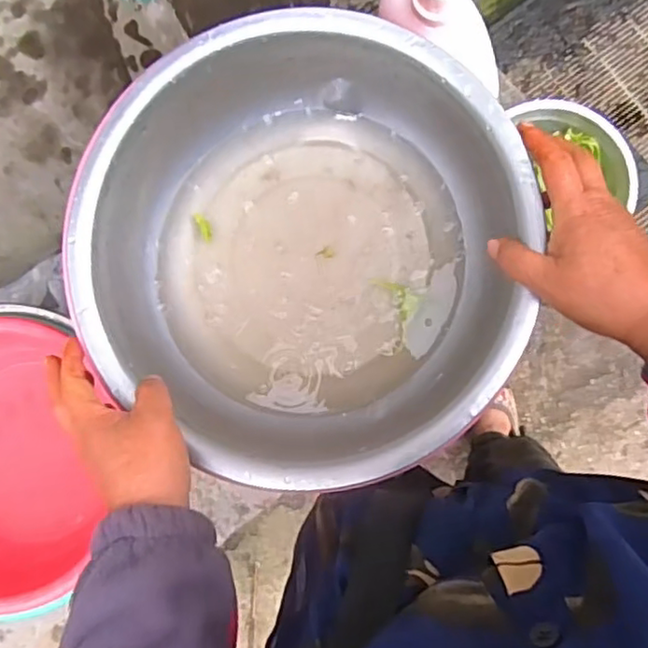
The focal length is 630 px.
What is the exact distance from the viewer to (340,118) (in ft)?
1.76

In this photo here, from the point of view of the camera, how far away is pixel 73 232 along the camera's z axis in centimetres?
46.6

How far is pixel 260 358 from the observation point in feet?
1.80

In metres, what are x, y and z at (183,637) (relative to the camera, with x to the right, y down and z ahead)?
(-0.078, 0.172, 0.358)

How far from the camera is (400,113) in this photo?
51.4 centimetres

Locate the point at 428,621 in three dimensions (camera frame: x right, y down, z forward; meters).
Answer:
(0.048, 0.137, 0.299)

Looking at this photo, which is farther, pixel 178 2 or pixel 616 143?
pixel 616 143

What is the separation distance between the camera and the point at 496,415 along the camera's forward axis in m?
1.30

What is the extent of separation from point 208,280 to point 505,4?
109.1cm

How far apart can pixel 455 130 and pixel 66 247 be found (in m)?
0.31

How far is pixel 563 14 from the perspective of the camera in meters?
1.35

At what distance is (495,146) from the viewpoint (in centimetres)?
44.2

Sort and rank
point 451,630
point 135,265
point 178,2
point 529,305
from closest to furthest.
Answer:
point 451,630 < point 529,305 < point 135,265 < point 178,2

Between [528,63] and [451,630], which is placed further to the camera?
[528,63]

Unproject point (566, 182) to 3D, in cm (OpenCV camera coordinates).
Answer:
(16.0, -9.4, 40.8)

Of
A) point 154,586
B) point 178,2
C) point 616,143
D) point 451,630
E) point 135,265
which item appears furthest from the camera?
point 616,143

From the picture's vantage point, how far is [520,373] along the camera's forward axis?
1.35m

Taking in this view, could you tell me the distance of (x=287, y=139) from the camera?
0.55 meters

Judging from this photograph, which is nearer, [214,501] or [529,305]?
[529,305]

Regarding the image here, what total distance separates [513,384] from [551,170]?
3.255ft

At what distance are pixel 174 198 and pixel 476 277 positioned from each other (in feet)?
0.87

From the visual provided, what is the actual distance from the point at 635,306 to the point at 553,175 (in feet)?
0.33

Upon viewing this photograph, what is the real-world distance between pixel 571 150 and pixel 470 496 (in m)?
0.24
